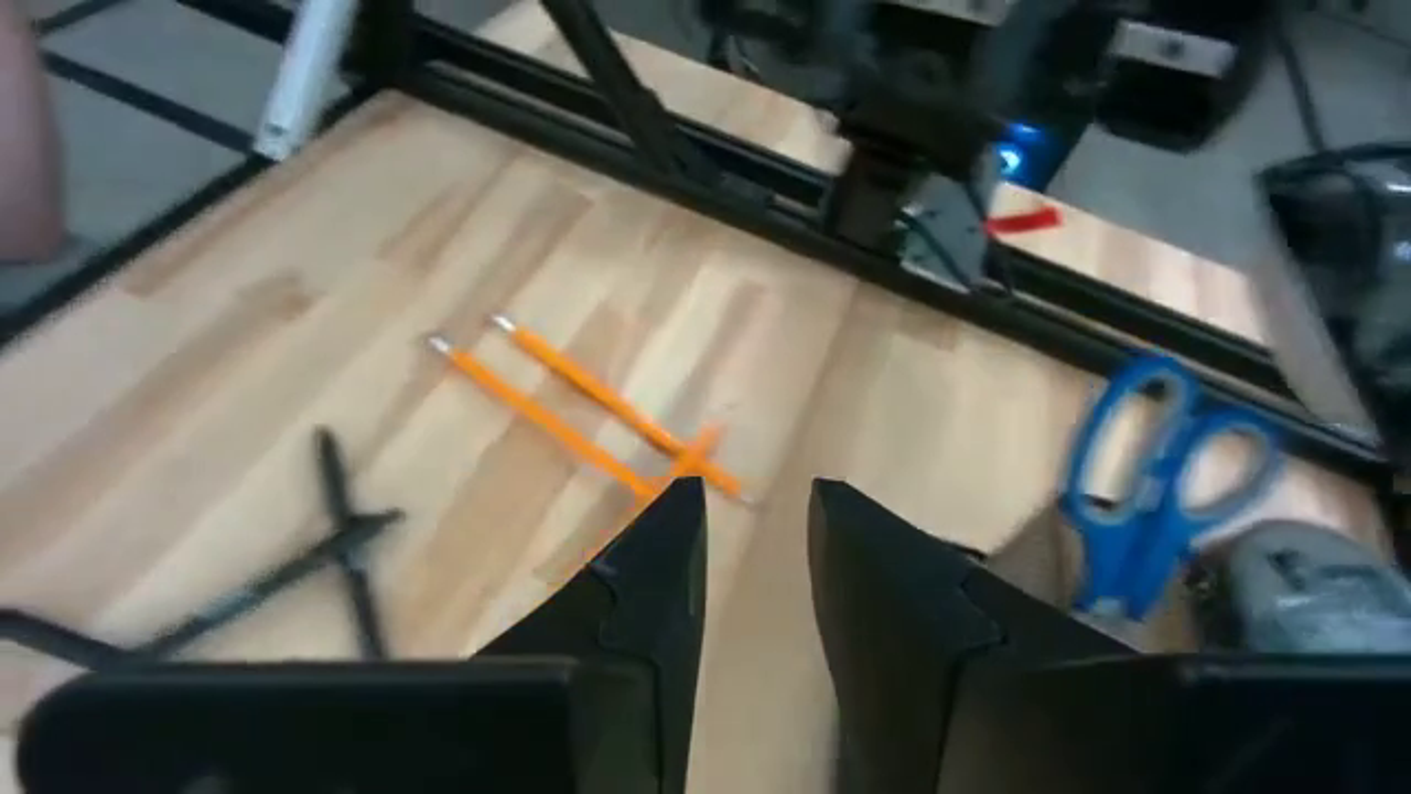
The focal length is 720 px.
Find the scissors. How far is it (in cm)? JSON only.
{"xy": [1138, 532], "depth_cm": 26.8}
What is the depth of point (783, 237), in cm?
48.7
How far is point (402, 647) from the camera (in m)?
0.297
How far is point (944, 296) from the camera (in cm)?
47.1
